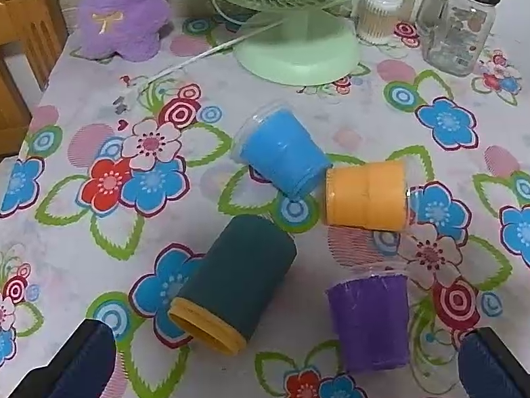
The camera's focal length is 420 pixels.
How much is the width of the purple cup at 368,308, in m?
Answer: Around 0.060 m
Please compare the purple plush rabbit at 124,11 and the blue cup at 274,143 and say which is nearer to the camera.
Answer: The blue cup
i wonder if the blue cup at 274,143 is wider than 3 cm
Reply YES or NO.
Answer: YES
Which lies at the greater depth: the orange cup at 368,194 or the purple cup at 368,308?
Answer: The orange cup
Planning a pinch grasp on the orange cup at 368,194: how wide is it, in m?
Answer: Around 0.073 m
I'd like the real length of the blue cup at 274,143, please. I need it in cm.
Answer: Around 9.3 cm
